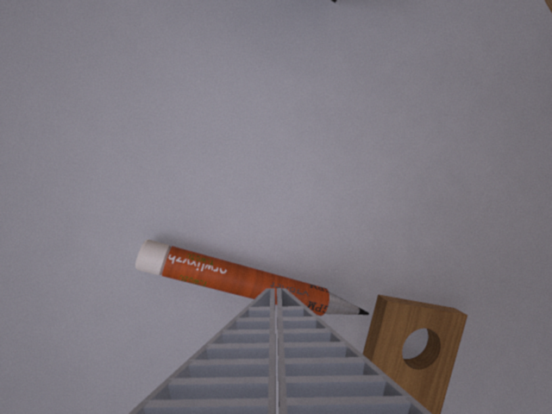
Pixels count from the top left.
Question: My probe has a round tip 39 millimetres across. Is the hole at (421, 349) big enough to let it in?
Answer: No

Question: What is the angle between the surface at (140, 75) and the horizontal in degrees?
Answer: 0

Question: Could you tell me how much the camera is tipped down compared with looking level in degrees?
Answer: 77

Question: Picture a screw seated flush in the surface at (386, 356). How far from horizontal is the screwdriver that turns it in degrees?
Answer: 90

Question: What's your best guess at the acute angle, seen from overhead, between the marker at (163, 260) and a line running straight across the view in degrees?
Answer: 19

